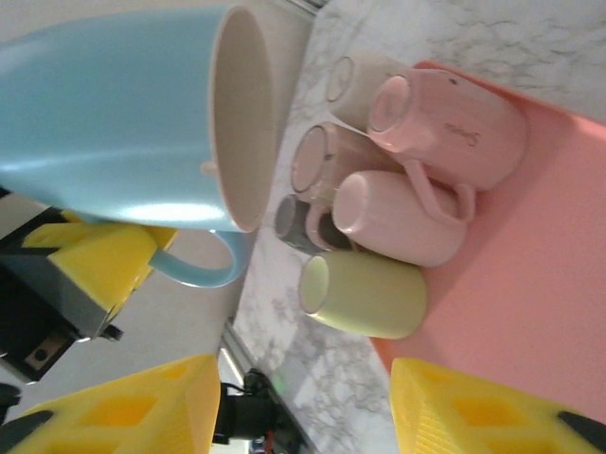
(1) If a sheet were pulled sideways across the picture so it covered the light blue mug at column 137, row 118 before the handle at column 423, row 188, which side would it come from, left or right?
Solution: left
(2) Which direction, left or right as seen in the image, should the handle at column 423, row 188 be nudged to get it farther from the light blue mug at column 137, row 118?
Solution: right
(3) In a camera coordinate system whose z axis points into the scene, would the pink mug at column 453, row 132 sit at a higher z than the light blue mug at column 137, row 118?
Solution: yes
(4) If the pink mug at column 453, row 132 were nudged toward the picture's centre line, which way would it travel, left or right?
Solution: left
